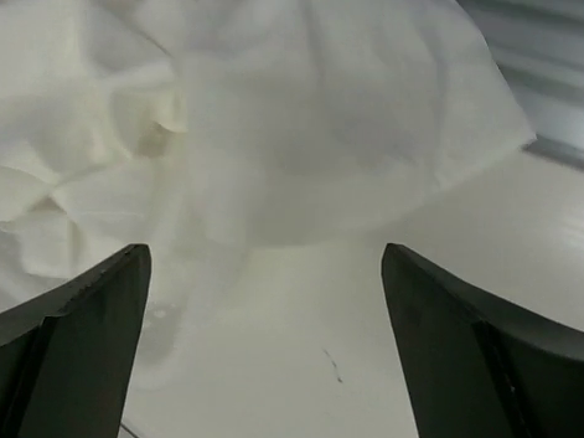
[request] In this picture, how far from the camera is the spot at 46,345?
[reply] About 8.3 cm.
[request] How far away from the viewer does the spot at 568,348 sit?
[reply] 7.5 cm.
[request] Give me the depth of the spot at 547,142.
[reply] Its depth is about 24.4 cm.
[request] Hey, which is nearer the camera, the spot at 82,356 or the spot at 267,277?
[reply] The spot at 82,356 is closer.
